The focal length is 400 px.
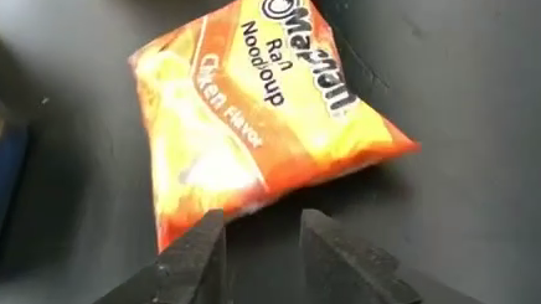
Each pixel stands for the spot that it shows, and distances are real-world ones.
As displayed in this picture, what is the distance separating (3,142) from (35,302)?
10.6 cm

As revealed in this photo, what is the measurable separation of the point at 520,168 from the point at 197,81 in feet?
0.472

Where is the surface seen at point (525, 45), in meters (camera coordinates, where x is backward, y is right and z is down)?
(-0.193, 0.114, -0.048)

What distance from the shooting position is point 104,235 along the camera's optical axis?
21.2 centimetres

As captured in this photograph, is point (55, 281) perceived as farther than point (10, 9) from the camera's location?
No

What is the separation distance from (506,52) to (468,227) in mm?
85

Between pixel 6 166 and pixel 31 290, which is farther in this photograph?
pixel 6 166

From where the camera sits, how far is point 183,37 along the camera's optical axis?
0.705ft

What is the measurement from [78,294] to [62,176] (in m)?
0.078

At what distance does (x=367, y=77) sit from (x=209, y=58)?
0.081m

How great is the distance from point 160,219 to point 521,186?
14.7 centimetres

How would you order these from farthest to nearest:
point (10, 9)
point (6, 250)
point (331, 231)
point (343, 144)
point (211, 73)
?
point (10, 9), point (6, 250), point (211, 73), point (343, 144), point (331, 231)

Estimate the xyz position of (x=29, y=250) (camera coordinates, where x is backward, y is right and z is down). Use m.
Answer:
(-0.222, -0.143, 0.058)

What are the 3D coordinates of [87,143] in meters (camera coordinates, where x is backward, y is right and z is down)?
(-0.247, -0.118, -0.006)

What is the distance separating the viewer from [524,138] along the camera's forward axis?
176mm

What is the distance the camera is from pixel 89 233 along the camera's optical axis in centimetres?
21.5

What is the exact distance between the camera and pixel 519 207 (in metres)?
0.165

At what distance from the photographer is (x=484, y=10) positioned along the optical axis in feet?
0.681

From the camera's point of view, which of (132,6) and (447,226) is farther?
(132,6)

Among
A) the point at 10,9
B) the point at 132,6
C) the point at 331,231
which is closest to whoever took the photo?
the point at 331,231

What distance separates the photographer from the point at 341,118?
0.544 feet

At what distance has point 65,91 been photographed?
276 mm

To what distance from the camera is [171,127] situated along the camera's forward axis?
0.188 meters
